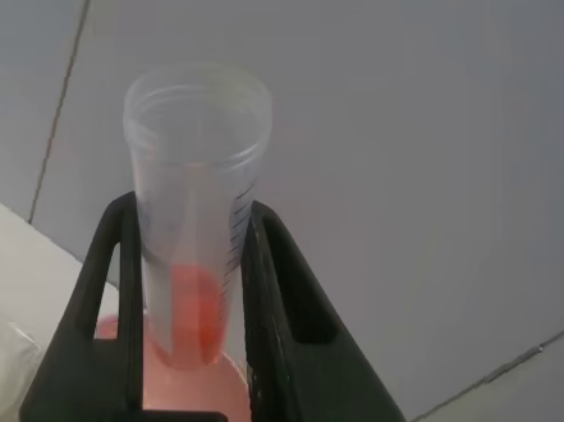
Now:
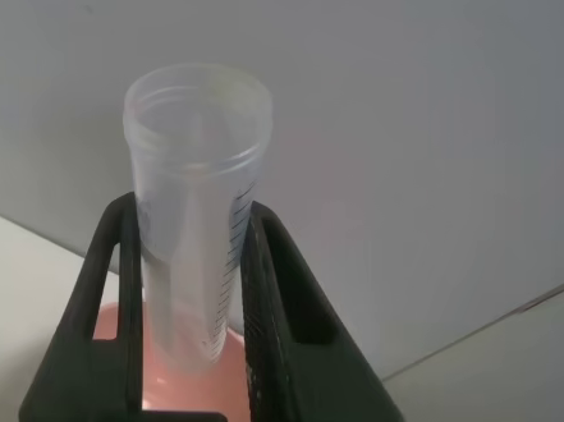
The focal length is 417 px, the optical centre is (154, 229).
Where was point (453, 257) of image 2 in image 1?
[412, 320]
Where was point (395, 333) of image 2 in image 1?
hidden
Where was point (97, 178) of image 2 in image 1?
hidden
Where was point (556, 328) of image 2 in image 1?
[509, 400]
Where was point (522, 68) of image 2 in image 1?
[440, 170]
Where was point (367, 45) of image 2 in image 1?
[332, 143]
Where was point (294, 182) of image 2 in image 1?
hidden
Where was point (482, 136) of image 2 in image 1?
[420, 217]
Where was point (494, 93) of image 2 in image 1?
[424, 186]
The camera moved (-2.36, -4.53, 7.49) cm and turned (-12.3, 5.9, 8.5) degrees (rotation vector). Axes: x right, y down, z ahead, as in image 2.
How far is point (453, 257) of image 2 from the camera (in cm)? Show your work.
Same point in image 1: (412, 320)
Lens distortion: small
Corrected for the turn = (412, 320) rotated by (12.3, -5.9, -8.5) degrees = (356, 194)
Disparity in x = 356 − 453 = -97 px
Pixels from centre = 356 − 154 = 202 px
Depth = (focal length × move right − pixels from centre × move ahead) / disparity = (417 × (-2.36) − 202 × 7.49) / (-97) = (-984.12 − 1512.98) / (-97) = -2497.1 / (-97) = 25.7 cm
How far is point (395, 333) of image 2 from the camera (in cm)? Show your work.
Same point in image 1: hidden, so can't triangulate
Estimated depth ≈ 31.6 cm
